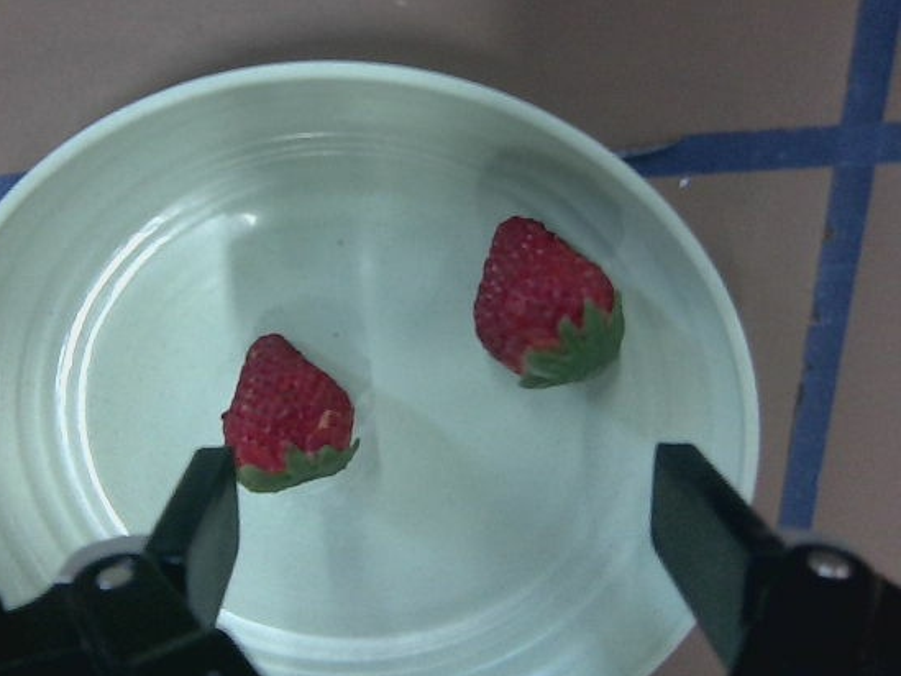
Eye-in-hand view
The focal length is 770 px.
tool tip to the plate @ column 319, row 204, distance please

The fingertips are 6.6 centimeters from the plate @ column 319, row 204.

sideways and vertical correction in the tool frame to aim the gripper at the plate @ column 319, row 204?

The alignment correction needed for the plate @ column 319, row 204 in gripper coordinates is 2.8 centimeters left and 5.2 centimeters up.

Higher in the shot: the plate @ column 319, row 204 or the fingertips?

In the shot, the plate @ column 319, row 204 appears higher than the fingertips.

